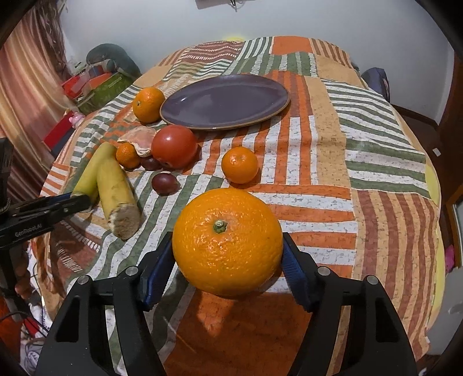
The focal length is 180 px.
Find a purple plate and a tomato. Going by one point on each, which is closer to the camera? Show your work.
Purple plate: at (272, 110), depth ≈ 20.0 cm
Tomato: at (174, 146), depth ≈ 16.7 cm
Compare the depths: 16.7 < 20.0
Closer: tomato
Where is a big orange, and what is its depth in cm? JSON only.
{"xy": [227, 241], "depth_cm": 8.2}
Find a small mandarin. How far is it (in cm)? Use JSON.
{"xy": [127, 155], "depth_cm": 19.6}
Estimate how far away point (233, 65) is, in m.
0.373
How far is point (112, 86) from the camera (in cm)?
109.5
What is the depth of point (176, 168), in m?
0.181
